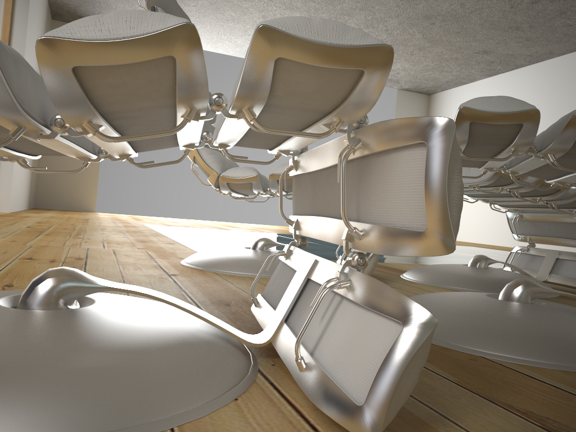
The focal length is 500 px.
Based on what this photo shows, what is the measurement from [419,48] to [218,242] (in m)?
4.61

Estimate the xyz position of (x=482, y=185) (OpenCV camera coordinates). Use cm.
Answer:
(64, -5, 164)

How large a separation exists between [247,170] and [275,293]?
0.79 m

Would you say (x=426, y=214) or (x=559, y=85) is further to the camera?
(x=559, y=85)

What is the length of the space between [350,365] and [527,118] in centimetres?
53

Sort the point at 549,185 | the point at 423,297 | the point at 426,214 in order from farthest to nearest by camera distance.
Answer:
the point at 549,185 → the point at 423,297 → the point at 426,214

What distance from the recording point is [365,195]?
54 centimetres

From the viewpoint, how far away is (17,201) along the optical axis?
4.87 metres

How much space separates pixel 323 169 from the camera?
0.70 meters

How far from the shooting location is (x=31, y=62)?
4.98 meters

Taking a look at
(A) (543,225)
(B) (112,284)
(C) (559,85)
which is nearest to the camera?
(B) (112,284)

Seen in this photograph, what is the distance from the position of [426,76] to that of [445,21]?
2129mm

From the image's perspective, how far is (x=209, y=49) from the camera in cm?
713

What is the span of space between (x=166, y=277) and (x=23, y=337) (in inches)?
34.3

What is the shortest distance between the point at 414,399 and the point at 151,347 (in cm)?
30

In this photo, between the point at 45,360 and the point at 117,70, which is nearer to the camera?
the point at 117,70

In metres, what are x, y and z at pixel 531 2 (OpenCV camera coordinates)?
(2.37, -1.93, 4.86)

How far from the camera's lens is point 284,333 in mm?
636

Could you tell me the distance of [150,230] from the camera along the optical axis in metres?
3.58

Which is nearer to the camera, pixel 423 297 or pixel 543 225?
pixel 423 297

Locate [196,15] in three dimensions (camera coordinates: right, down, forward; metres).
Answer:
(-1.09, -2.20, 5.91)

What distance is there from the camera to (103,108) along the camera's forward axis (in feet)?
1.52

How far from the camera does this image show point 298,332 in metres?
0.61
